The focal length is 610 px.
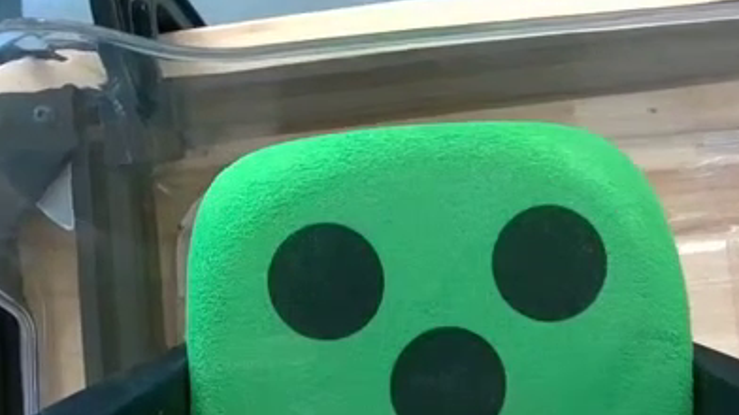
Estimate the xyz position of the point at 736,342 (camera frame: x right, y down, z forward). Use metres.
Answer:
(0.123, 0.045, 0.198)

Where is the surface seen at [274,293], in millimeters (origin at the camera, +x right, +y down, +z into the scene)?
(-13, 12, 86)

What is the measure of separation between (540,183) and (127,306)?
0.543 feet

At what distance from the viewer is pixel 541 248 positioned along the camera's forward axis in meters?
0.085

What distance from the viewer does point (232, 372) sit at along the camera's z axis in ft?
0.280

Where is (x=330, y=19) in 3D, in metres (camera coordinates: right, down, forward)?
(-0.013, -0.065, 0.219)

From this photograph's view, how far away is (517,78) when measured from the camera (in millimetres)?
210

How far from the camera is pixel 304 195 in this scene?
87 mm

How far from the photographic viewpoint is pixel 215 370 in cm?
8.6

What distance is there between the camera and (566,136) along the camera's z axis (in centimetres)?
8.9

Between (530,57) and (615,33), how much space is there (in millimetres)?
28

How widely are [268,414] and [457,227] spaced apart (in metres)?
0.037

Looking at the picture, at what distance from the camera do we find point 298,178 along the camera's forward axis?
87 mm

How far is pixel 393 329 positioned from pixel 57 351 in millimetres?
179

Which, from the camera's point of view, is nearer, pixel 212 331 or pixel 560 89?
pixel 212 331

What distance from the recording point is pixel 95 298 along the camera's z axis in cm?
20.1

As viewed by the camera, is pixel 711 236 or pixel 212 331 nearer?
pixel 212 331

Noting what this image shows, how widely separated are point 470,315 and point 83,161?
0.165 metres

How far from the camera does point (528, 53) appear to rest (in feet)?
0.673

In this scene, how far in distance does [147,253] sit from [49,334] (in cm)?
4.7

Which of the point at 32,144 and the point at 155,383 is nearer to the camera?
the point at 155,383
